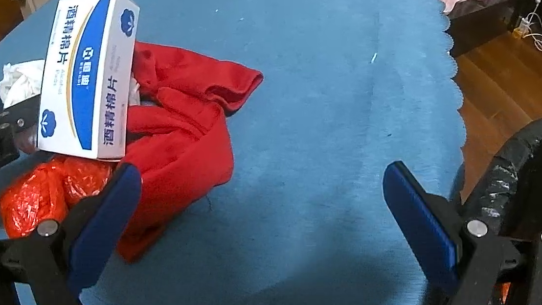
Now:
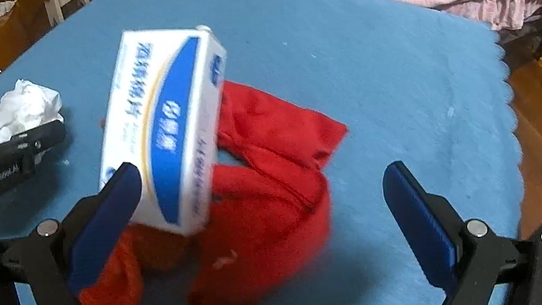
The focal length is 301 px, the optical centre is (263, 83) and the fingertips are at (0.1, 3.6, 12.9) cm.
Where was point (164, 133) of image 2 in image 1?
[82, 74]
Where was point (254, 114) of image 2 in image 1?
[176, 68]
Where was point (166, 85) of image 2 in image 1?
[84, 35]
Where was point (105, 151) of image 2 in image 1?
[41, 97]
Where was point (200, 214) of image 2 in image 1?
[112, 142]
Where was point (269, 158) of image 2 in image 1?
[175, 96]
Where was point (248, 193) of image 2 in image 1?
[157, 127]
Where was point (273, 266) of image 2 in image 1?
[170, 187]
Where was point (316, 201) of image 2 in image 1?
[210, 128]
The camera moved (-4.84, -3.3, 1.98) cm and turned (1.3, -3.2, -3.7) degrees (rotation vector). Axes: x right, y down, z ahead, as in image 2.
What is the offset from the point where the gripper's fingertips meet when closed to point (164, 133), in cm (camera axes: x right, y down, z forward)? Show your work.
Match in image 1: (82, 74)
Lens distortion: too large to triangulate
Depth ≈ 13.9 cm
Right of the camera ≈ -4.8 cm
Down from the camera ≈ 2.4 cm
From the fingertips = (right, down, depth) − fingertips = (-4.8, 2.4, 13.9) − (0.1, 3.6, 12.9) = (-4.9, -1.2, 1.0) cm
Is that point where the fingertips would close? maybe
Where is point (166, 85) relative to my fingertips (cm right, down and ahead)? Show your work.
Match in image 1: (84, 35)
Lens distortion: too large to triangulate
Depth ≈ 14.5 cm
Right of the camera ≈ -4.9 cm
Down from the camera ≈ 0.1 cm
From the fingertips = (right, down, depth) − fingertips = (-4.9, 0.1, 14.5) − (0.1, 3.6, 12.9) = (-5.0, -3.5, 1.6) cm
Is that point where the fingertips would close? no
